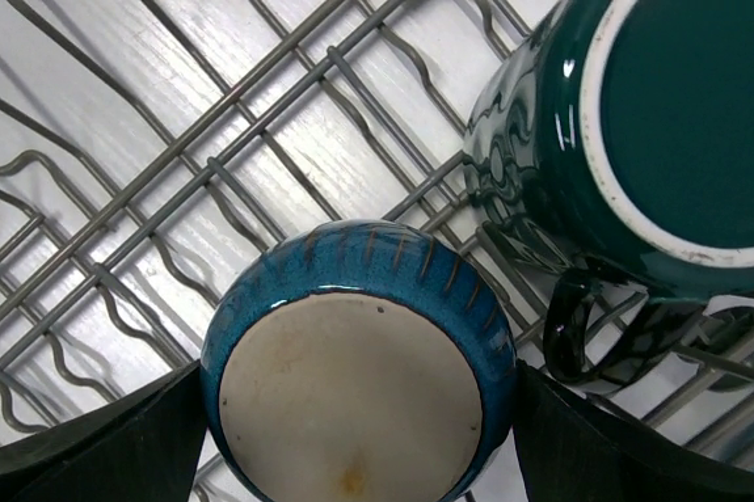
In top-left-origin pixel coordinates, would checking whether the y of the dark green mug seen at (624,160) is below the y of the blue ribbed mug seen at (359,350) numerically return true? Answer: Yes.
If this photo were rotated a quarter turn clockwise, would the blue ribbed mug seen at (359,350) end up above or below the dark green mug seen at (624,160)? Answer: Above.
If this photo were flipped vertically, which side of the blue ribbed mug seen at (359,350) would the dark green mug seen at (624,160) appear on, right or left? Answer: Right.
